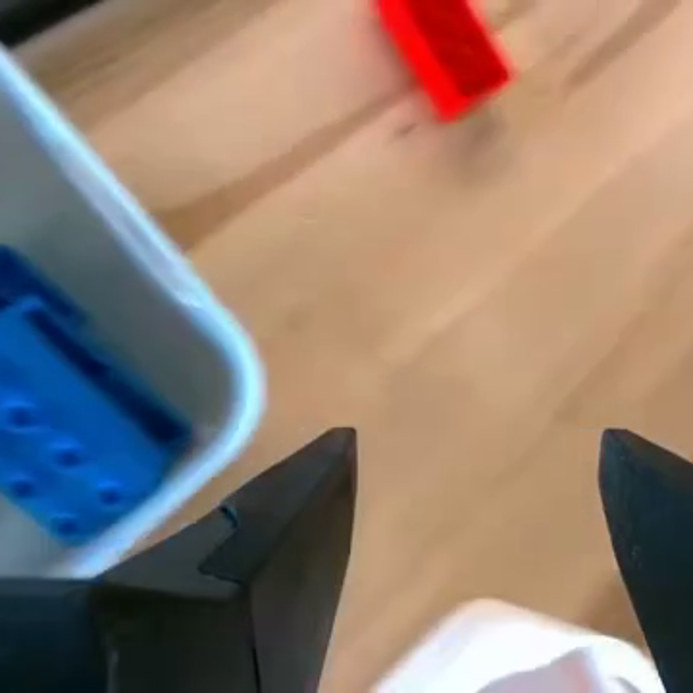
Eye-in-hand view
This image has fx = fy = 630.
[request] If they were matching objects, which would take up more pixels in this wrist-camera shot, the red block at <447, 45> or the blue block at <0, 401>?
[reply] the blue block
[request] Looking from the camera, where would a wedge on the blue block at <0, 401> stop it from drifting sideways into the red block at <447, 45>, right or left?
[reply] right
[request] Is this statement false or true: the blue block at <0, 401> is not to the right of the red block at <447, 45>?
[reply] true
[request] Suppose the lens is sharp at the distance of the blue block at <0, 401>. Is the red block at <447, 45> blurry from being behind the focus or in front of the focus?
[reply] behind the focus
